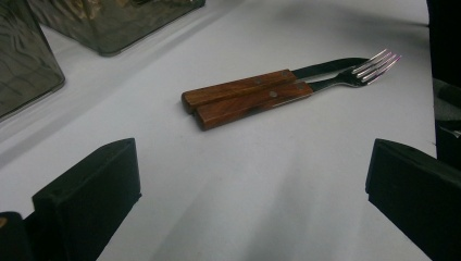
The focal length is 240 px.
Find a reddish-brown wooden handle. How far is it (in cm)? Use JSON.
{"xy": [216, 113], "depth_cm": 16.1}
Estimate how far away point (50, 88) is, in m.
0.165
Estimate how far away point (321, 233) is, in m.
0.129
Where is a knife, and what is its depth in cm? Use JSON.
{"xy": [199, 97], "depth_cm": 16.7}
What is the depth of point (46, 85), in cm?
16.1
